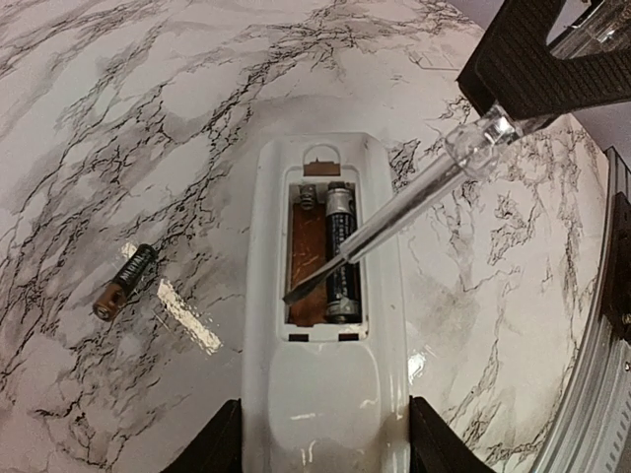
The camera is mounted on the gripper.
Prompt: Can you tell how far the spot at pixel (175,61) is from the camera (cm)?
Response: 19.8cm

Prompt: How far is the white remote control at (325,394) away from the spot at pixel (323,209) (cm)?
Response: 5.9cm

Prompt: What's the range from the camera to the spot at pixel (295,147) (cm)?
Response: 11.4cm

Prompt: From the camera's point of view, is the white remote control at (325,394) or the spot at pixel (446,417) farther away?
Response: The spot at pixel (446,417)

